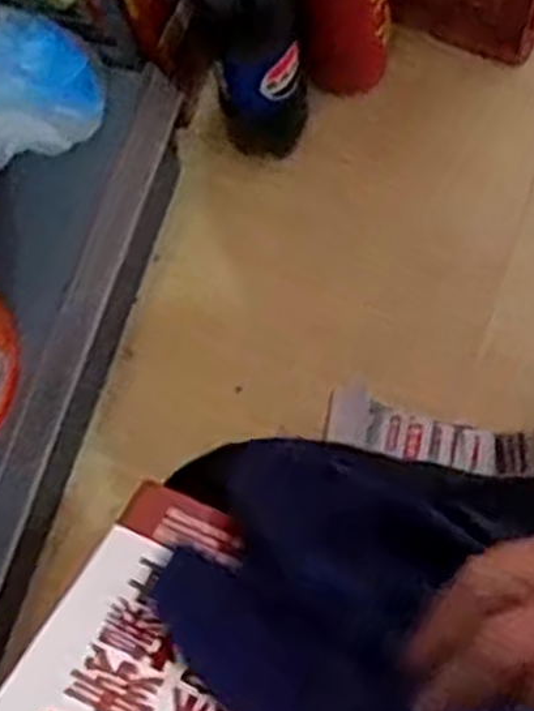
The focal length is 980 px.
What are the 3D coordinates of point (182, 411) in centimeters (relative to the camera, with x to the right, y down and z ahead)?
(-7.8, 5.2, 93.0)

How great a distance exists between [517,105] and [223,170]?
32.5 cm

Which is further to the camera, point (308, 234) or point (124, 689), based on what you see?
point (308, 234)

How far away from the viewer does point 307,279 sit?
0.89 metres

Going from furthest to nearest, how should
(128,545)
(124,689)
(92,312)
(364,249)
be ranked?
(364,249) > (92,312) > (128,545) > (124,689)

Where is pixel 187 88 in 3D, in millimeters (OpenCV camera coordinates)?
(-76, -260, 956)

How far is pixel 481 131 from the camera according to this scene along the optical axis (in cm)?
101.7

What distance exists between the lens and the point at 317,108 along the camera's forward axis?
101.9 cm

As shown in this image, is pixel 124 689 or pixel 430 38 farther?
pixel 430 38

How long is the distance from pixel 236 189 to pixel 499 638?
2.435ft

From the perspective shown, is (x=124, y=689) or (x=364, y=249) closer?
(x=124, y=689)

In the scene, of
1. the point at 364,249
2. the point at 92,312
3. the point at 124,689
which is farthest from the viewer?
the point at 364,249

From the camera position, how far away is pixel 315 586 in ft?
1.06

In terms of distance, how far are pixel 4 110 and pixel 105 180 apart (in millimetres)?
102

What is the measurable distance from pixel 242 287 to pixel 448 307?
0.664ft

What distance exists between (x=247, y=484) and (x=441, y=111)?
0.73 metres

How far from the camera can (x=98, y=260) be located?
2.773 ft

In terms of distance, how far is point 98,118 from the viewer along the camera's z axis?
80.7 centimetres

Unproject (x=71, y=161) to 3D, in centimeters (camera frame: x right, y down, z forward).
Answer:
(-15.8, -16.0, 81.7)

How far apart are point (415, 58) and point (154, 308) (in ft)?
1.26

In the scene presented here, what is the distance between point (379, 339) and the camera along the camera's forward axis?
0.89 meters

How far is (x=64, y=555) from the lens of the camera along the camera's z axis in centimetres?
88.5

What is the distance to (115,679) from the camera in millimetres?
281
